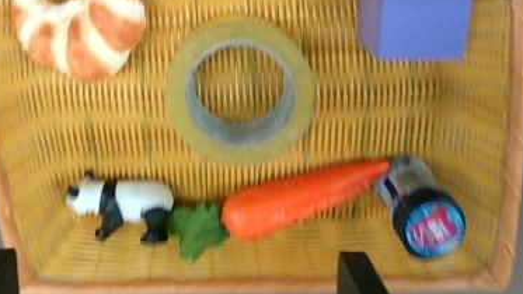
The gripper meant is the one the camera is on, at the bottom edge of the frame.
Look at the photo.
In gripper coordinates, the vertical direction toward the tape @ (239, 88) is up.
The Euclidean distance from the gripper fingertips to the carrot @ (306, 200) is 29.3 centimetres.
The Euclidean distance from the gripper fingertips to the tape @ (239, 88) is 29.4 centimetres.
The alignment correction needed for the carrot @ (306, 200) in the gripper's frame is 8.6 centimetres right and 6.1 centimetres down.
